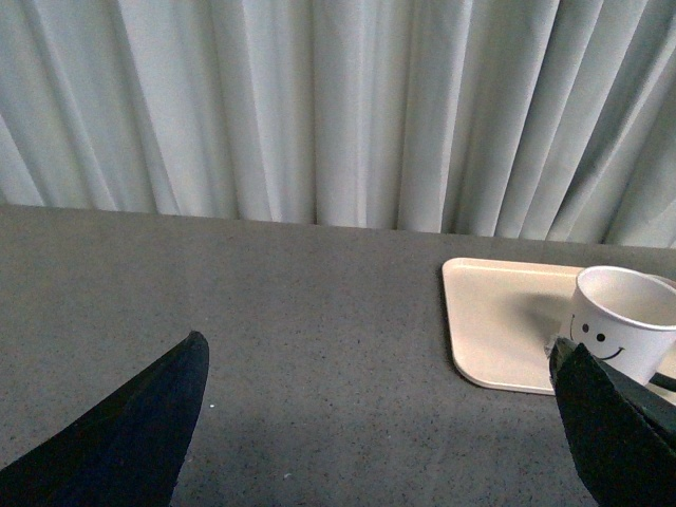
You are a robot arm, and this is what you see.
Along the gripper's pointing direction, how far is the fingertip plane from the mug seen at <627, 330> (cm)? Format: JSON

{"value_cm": 19.4}

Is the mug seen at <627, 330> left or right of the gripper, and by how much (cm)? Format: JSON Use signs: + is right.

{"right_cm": 23.4}

